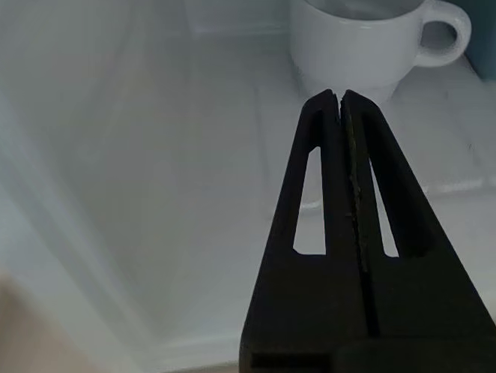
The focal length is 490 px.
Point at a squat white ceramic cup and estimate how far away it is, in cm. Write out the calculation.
Position in the image: (359, 50)
Endpoints: (290, 16), (469, 37)
Span in pixels = √((469 - 290)² + (37 - 16)²) = 180 px
Physical span ≈ 10.3 cm
Distance = focal length · physical span / span in pixels = 490 · 10.3 / 180 = 28.0 cm
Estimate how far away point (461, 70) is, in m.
0.333
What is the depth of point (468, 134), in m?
0.298
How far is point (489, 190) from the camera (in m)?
0.273
